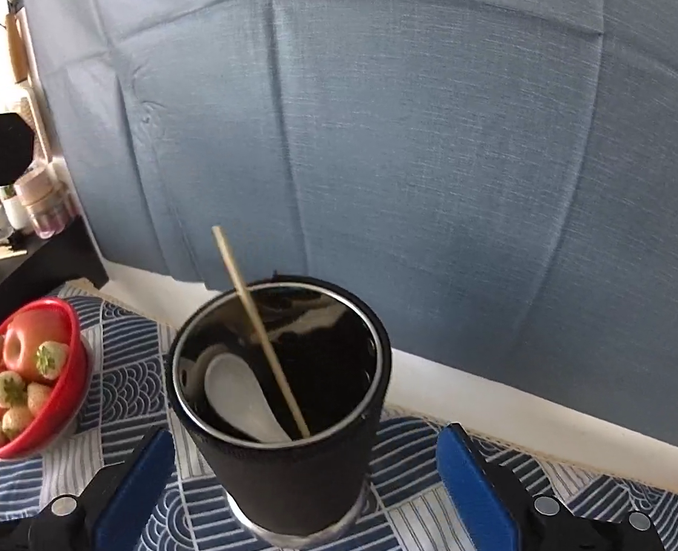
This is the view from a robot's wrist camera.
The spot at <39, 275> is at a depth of 41.7 cm.
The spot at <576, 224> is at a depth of 20.9 cm.
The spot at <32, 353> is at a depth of 23.2 cm.
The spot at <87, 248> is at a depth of 49.6 cm.
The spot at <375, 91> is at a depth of 21.9 cm.
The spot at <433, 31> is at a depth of 18.1 cm.
